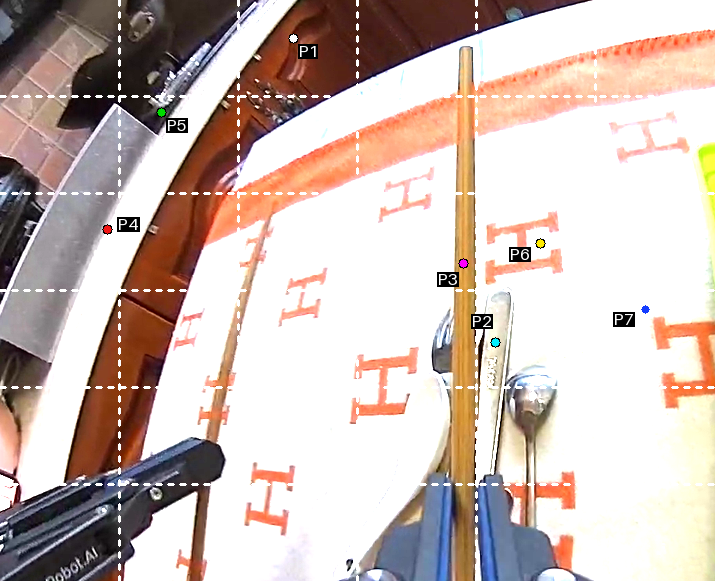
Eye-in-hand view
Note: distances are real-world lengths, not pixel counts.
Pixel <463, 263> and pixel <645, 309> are 118 millimetres apart.
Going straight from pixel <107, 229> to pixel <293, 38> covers 513 millimetres.
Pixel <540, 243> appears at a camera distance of 253 millimetres.
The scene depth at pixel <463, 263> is 138 millimetres.
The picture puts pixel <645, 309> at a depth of 195 millimetres.
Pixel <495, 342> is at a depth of 237 millimetres.
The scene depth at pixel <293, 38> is 833 millimetres.
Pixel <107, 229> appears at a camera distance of 569 millimetres.
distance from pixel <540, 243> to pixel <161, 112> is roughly 691 millimetres
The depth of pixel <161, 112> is 716 millimetres.
